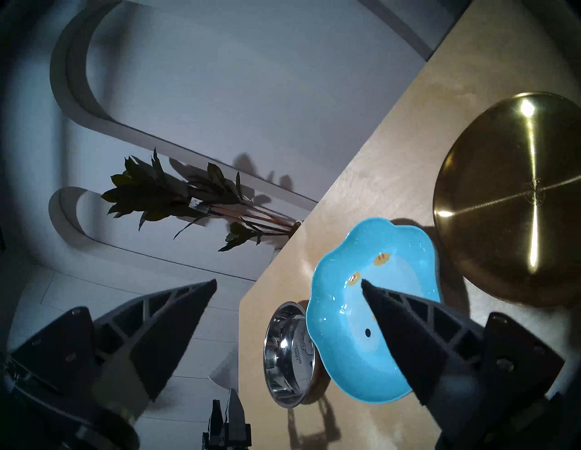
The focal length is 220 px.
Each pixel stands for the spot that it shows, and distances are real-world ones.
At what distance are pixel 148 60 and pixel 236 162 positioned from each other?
866 mm

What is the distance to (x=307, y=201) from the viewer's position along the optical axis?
6.284 ft

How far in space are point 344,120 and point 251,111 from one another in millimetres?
656

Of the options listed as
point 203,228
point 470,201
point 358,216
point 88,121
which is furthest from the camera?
point 203,228

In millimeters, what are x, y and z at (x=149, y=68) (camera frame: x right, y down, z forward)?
(-841, -951, 1152)

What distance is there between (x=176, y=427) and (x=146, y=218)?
1.82m

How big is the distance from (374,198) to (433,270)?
0.18m

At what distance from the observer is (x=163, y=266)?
2.19m

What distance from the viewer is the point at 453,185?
0.24 m

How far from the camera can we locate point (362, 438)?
24.8cm

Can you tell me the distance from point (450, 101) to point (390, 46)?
118.8 centimetres

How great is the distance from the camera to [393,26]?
1.13 meters

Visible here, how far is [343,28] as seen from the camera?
1.00 meters

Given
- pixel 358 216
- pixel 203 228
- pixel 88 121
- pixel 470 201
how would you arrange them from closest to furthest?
pixel 470 201 → pixel 358 216 → pixel 88 121 → pixel 203 228

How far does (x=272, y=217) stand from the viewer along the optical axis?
5.664 ft

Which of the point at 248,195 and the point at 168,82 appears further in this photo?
the point at 248,195

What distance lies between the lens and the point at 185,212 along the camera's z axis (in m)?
1.40

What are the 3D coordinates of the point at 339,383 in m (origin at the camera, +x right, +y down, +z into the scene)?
(0.067, 0.207, 0.265)

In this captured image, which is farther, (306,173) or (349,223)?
(306,173)

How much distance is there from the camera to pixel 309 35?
101.9 centimetres

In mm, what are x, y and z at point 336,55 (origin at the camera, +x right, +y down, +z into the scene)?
(269, -921, 1096)

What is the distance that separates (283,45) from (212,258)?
198.2 centimetres

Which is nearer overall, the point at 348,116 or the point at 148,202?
the point at 148,202
